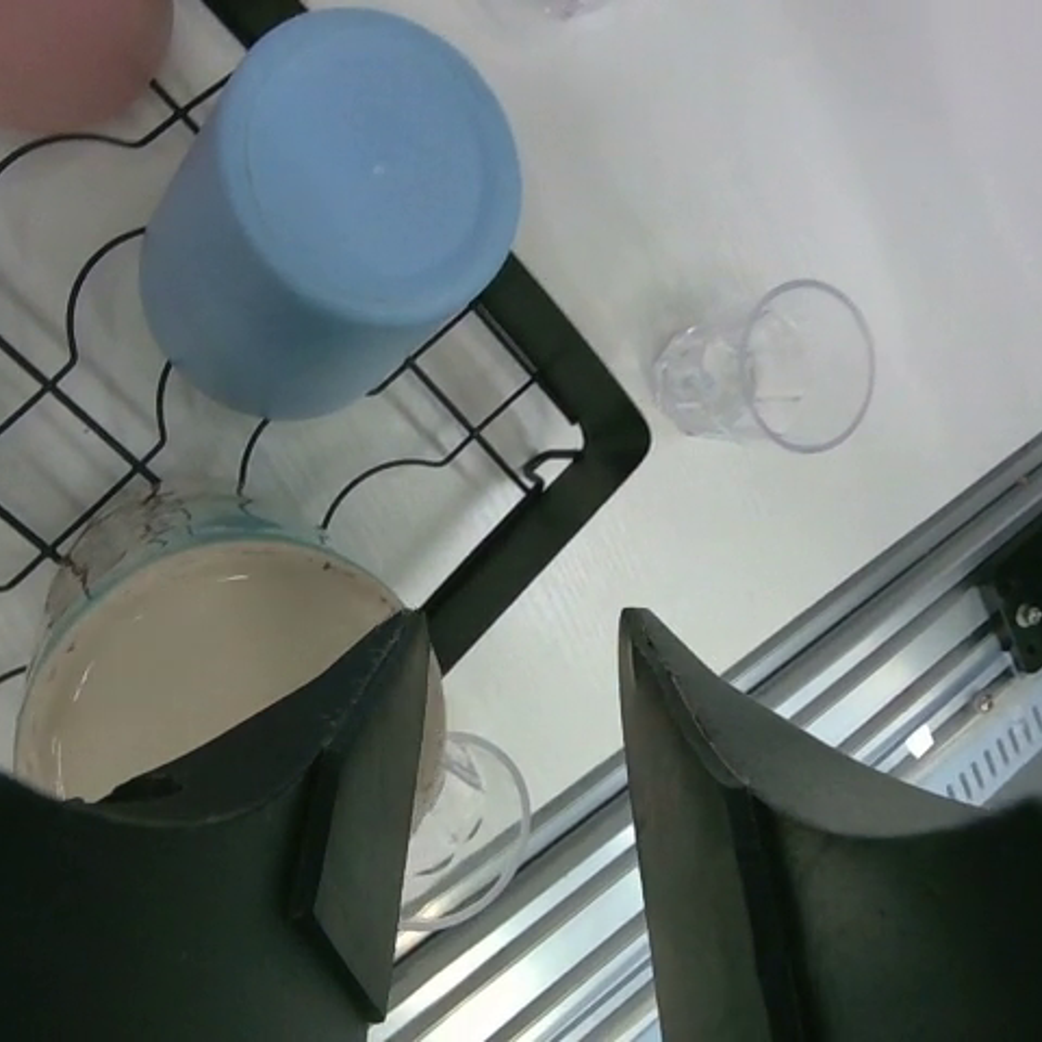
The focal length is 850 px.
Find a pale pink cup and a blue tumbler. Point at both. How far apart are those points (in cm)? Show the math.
Pale pink cup: at (42, 66), depth ≈ 22.3 cm
Blue tumbler: at (337, 215), depth ≈ 15.9 cm
Gap in the image plane ≈ 11.2 cm
Depth gap = 22.3 − 15.9 = 6.4 cm
Straight-line distance = √(gap in the image plane² + depth gap²) = √(11.2² + 6.4²) = 12.9 cm
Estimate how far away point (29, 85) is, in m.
0.230
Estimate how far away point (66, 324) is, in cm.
26.1
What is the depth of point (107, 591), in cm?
14.1
